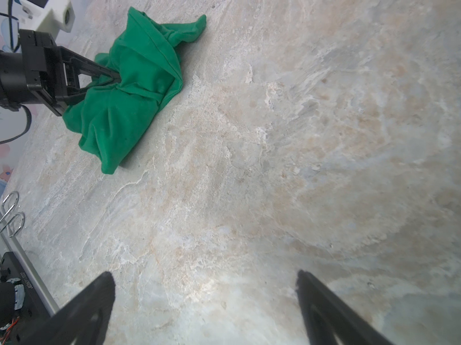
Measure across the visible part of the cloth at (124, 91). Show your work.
Physical size ≈ 22.0 cm
Opposite edges: (83, 149), (173, 24)
Size in the image = sqrt((173 - 83)^2 + (149 - 24)^2) = 154 px
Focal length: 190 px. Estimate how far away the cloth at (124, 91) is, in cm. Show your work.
Depth = focal length * physical size / size in the image = 190 * 22.0 / 154 = 27.1 cm
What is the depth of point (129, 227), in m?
0.267
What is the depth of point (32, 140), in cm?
46.3
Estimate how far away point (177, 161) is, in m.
0.257
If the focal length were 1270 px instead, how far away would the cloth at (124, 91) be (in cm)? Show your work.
Depth = focal length * physical size / size in the image = 1270 * 22.0 / 154 = 181.4 cm
